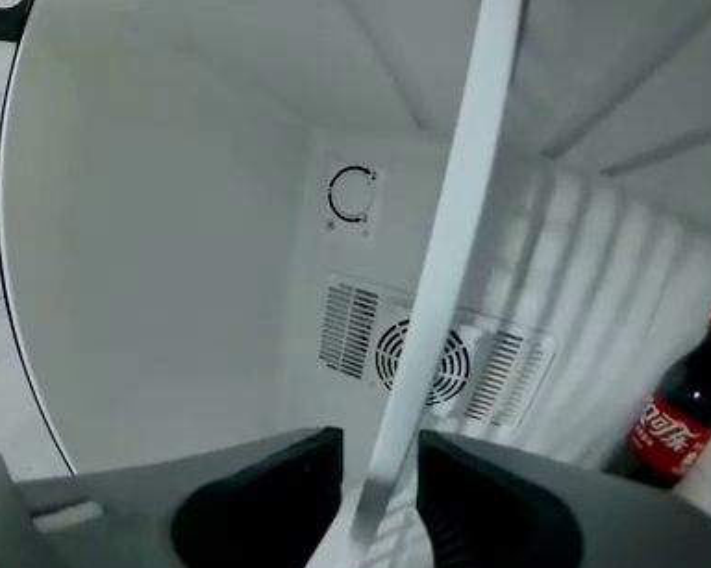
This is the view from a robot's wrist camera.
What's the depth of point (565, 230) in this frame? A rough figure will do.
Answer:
Around 17 cm
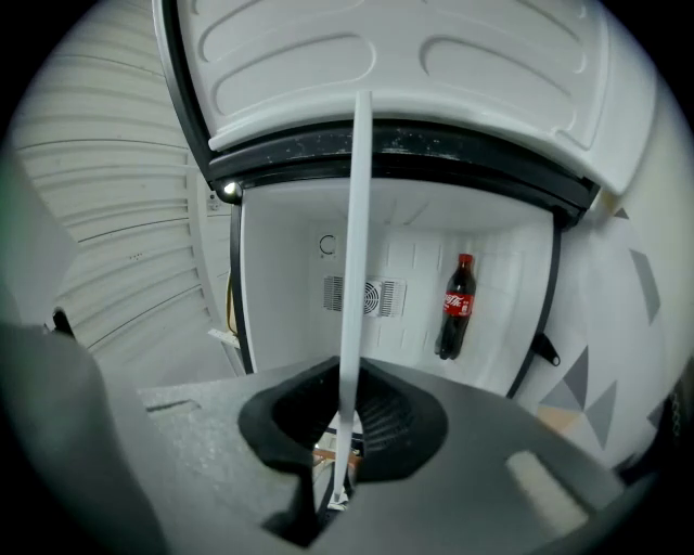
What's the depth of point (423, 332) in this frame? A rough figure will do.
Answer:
Around 38 cm
